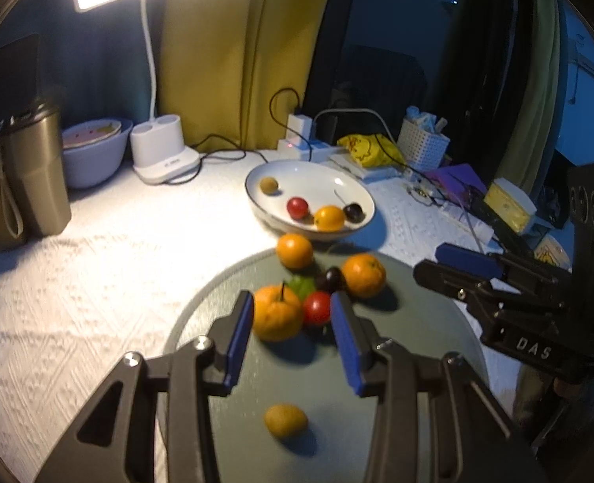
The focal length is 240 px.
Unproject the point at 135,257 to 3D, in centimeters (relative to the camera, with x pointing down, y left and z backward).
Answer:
(1.7, 16.5, -20.8)

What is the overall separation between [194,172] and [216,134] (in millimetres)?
108

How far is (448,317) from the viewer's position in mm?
226

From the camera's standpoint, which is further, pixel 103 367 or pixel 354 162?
pixel 354 162

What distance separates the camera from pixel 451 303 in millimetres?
242

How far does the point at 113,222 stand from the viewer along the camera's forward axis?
23.2cm

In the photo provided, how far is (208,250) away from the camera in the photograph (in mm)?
240

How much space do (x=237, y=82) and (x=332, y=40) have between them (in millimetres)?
246

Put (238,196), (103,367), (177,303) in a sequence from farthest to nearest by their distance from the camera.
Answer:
(238,196) > (177,303) > (103,367)

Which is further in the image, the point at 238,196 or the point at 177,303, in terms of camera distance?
the point at 238,196

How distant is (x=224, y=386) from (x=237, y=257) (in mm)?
182

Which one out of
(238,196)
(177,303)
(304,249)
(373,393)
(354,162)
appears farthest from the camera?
(354,162)

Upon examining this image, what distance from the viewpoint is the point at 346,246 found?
28.4 centimetres

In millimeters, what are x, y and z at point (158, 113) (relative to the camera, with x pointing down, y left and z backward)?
(-221, 238, -324)

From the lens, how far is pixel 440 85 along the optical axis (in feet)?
2.091

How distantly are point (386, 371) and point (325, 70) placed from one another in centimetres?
55.1

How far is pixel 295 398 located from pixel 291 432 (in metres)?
0.035

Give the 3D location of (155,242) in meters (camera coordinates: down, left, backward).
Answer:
(0.002, 0.152, -0.229)

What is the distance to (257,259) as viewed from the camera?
242 millimetres

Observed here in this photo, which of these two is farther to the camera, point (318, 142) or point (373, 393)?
point (318, 142)

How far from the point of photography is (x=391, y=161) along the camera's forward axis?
451 mm

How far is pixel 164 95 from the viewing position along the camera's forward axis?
0.303 meters

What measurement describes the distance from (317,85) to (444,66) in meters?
0.598
